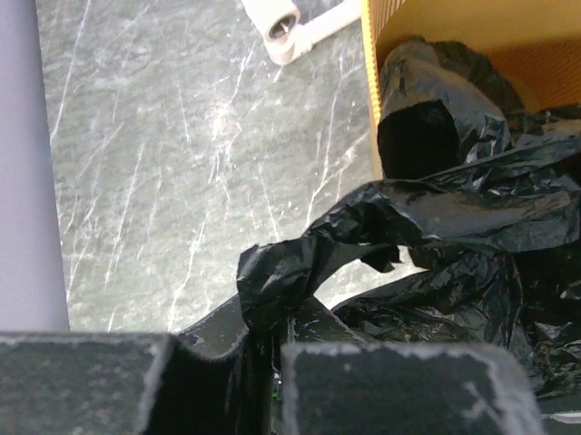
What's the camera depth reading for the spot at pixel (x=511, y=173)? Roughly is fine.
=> ~0.14 m
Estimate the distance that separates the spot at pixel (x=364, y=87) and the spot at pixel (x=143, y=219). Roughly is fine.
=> ~0.32 m
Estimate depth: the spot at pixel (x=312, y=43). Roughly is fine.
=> ~0.47 m
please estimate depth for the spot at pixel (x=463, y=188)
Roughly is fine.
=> ~0.14 m
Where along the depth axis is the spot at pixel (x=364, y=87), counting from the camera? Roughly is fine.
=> ~0.47 m
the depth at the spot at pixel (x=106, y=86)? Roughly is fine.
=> ~0.52 m
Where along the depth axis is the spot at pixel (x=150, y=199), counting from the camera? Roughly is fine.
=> ~0.51 m
